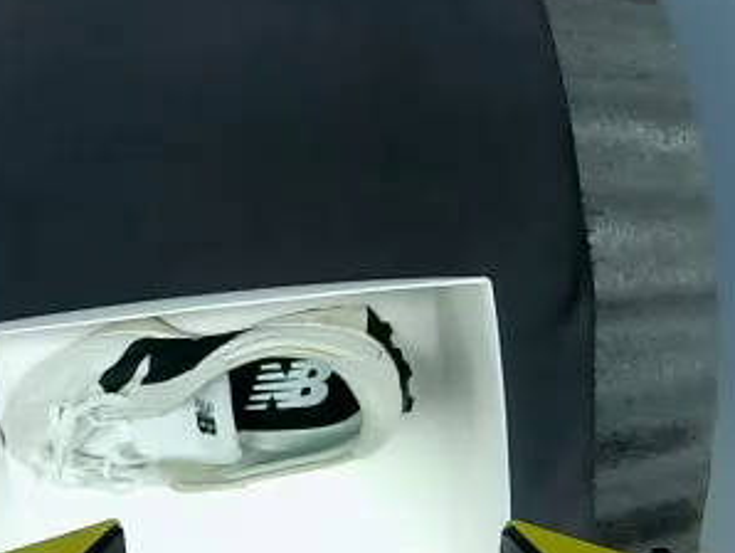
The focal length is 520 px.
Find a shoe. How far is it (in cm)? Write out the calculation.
Pixel: (149, 401)
Edge pixels: (200, 336), (210, 488)
Apparent size = √((210 - 200)² + (488 - 336)²) = 152 px
Physical size ≈ 8.9 cm
Distance from the camera = focal length × physical size / apparent size = 520 × 8.9 / 152 = 30.4 cm
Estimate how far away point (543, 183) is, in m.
0.334
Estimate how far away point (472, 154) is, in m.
0.337
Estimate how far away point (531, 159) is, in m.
0.333
